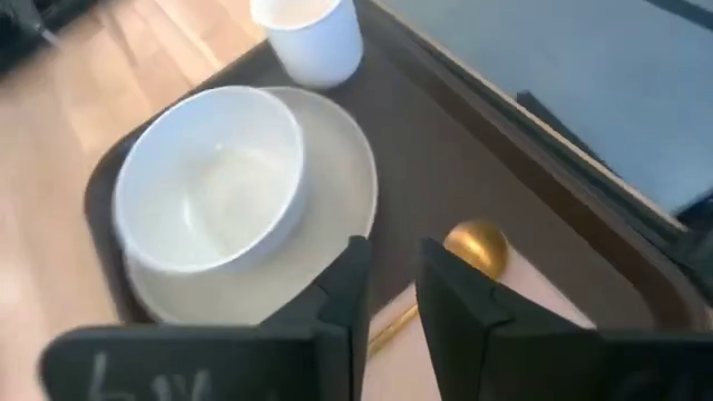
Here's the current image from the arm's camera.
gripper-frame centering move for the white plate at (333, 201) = left 1 inch and down 2 inches
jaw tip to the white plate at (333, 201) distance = 8 inches
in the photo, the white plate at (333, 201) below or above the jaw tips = above
